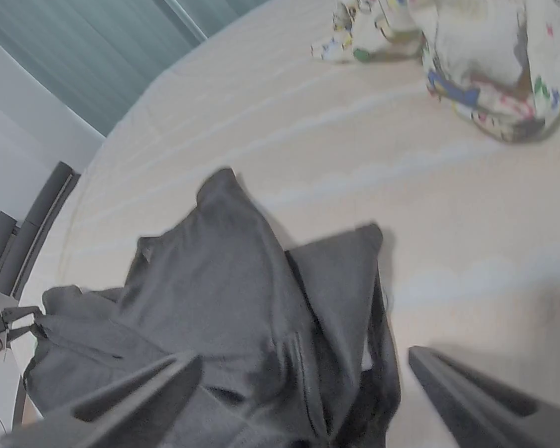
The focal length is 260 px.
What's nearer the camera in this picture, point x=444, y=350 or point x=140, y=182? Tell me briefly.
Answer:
Point x=444, y=350 sits closer.
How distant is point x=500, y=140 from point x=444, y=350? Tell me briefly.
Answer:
Best guess: 122 mm.
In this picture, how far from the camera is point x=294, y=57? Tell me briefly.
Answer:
Maybe 328 mm.
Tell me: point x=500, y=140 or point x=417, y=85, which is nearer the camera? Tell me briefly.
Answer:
It looks like point x=500, y=140 is nearer.
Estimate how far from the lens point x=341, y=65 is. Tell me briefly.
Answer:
Close to 249 mm.
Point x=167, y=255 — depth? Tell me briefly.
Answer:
Somewhere near 229 mm.
